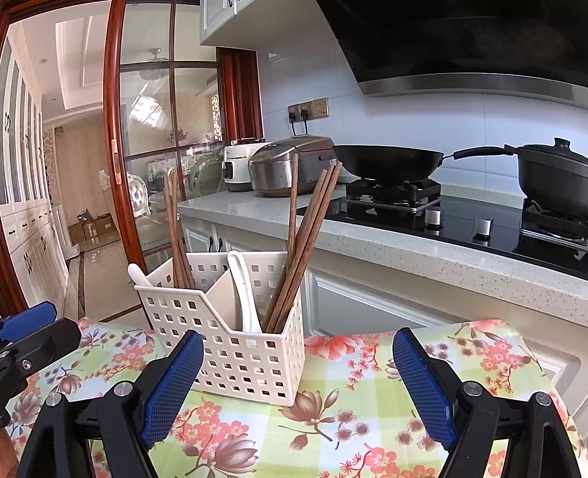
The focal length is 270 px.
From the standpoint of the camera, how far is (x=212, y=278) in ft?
0.97

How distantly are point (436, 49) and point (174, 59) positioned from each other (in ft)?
4.13

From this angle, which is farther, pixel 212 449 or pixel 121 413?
pixel 212 449

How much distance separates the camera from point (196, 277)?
0.30m

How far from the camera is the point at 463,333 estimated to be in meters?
0.31

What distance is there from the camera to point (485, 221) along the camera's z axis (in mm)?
379

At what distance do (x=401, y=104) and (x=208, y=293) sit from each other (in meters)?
0.97

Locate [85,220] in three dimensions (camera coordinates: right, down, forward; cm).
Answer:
(-406.9, -46.4, 417.0)

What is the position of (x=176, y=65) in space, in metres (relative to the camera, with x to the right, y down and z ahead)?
(-0.632, -0.955, 1.154)

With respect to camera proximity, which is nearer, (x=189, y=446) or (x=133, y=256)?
(x=189, y=446)

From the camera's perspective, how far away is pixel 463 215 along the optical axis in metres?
0.54

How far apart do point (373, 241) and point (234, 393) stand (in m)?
0.32

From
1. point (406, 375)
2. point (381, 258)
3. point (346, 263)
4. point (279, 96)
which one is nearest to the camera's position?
point (406, 375)

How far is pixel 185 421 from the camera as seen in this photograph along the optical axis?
0.747ft

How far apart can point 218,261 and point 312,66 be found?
117.7 centimetres

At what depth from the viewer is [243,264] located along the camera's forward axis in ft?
0.90

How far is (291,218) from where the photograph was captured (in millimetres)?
257

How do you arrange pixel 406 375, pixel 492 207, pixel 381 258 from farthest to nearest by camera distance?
pixel 492 207 → pixel 381 258 → pixel 406 375

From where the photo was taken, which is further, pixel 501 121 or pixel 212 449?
pixel 501 121

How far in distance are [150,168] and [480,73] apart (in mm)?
1429

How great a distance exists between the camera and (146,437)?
0.170 ft

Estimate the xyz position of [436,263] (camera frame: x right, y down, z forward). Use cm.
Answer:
(20.9, 3.3, 36.0)

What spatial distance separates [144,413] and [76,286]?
3397mm
